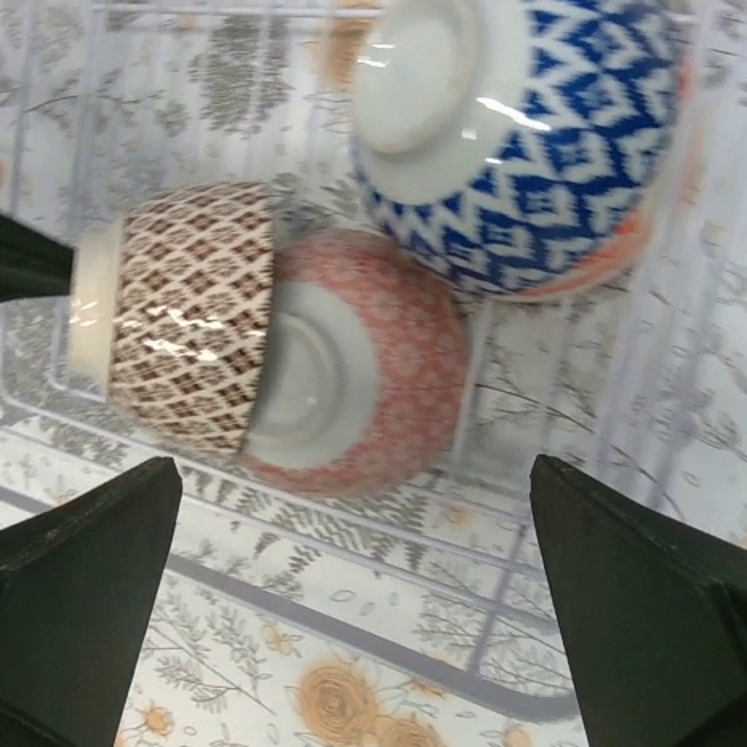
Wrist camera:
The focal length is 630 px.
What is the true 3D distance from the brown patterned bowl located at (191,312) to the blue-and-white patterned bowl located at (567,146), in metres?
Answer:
Just about 0.124 metres.
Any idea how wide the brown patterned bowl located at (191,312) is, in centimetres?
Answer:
Best guess: 7.0 centimetres.
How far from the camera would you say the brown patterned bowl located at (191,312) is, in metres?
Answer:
Estimated at 0.204 metres.
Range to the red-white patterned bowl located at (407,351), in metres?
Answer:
Depth: 0.226 metres.
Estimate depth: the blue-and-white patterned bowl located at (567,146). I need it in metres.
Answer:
0.174 metres.
